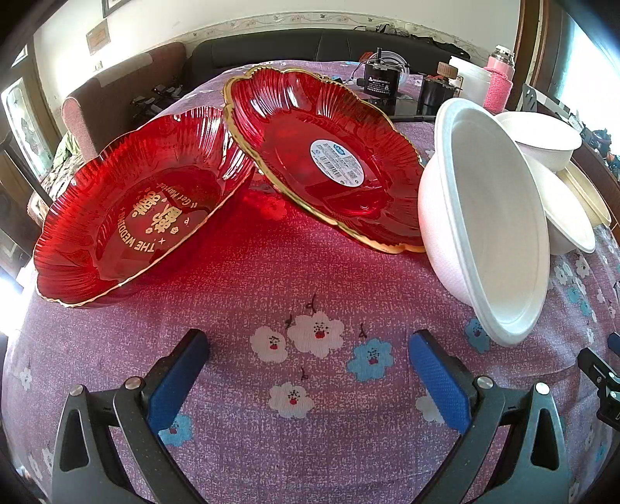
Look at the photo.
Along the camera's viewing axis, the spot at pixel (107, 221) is 6 in out.
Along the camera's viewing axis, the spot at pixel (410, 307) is 5 in out.
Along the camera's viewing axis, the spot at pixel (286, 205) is 6 in out.
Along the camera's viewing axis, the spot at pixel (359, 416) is 3 in out.
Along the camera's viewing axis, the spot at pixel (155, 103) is 33 in out.
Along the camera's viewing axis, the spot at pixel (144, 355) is 4 in out.
